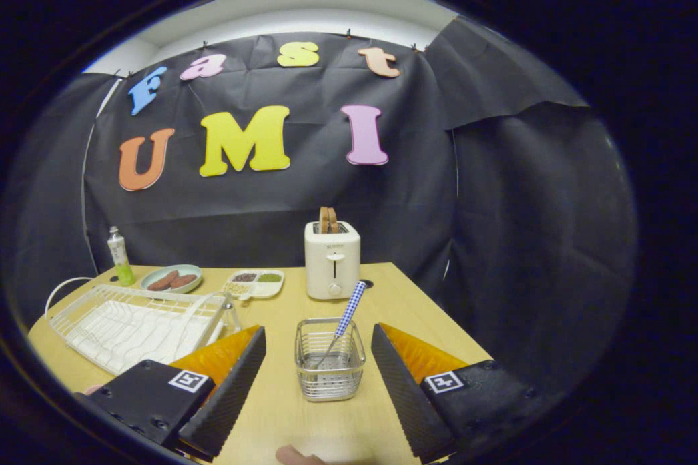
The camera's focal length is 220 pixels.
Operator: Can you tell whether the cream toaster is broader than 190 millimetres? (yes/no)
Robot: No.
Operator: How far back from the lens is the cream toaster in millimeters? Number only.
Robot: 447
